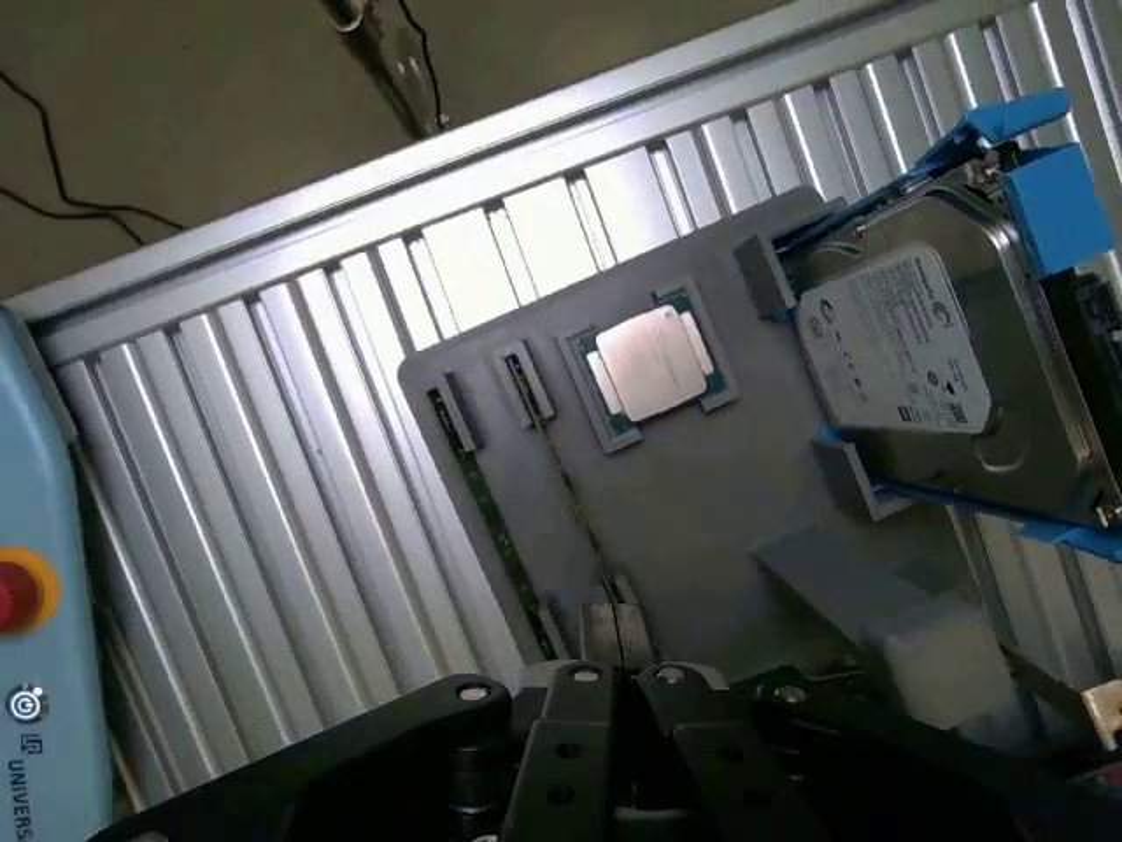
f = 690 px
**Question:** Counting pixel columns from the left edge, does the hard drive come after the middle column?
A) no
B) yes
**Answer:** B

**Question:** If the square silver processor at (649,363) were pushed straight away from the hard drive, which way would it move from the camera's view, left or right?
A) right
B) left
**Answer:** B

